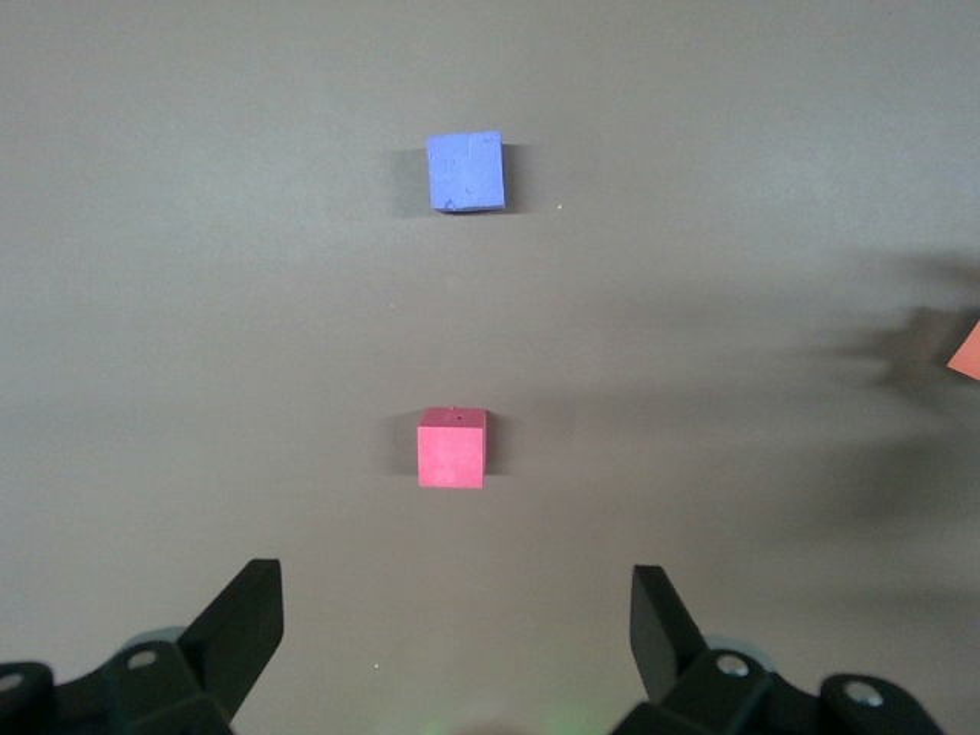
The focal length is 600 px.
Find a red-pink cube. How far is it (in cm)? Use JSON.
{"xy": [450, 432], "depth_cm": 53.9}
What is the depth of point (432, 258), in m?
0.562
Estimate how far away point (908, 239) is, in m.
0.545
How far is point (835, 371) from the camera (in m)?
0.575
